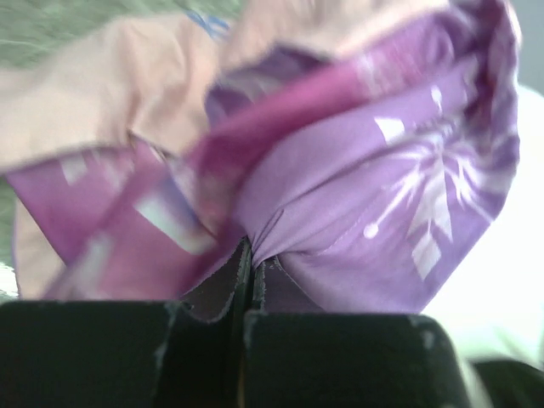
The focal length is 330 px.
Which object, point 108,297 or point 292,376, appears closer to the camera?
point 292,376

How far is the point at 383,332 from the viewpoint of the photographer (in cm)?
3.2

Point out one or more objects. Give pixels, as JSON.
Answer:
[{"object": "pillowcase", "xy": [375, 170]}]

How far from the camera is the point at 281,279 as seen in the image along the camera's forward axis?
9.6 cm

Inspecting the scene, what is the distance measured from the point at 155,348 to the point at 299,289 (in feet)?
0.20

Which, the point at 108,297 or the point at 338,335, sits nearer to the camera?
the point at 338,335

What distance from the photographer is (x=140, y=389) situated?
0.097ft

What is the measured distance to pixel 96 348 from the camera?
0.03 m

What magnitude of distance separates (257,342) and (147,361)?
0.034 feet

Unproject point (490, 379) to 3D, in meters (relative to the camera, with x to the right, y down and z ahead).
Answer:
(0.163, 0.128, 0.243)

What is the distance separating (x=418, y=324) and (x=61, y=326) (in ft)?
0.12

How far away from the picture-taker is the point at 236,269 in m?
0.10

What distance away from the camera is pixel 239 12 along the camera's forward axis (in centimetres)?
32.3

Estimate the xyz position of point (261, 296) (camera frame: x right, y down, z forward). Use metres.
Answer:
(-0.002, 0.022, 0.083)

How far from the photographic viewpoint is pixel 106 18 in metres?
0.27

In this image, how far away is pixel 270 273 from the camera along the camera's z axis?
102mm
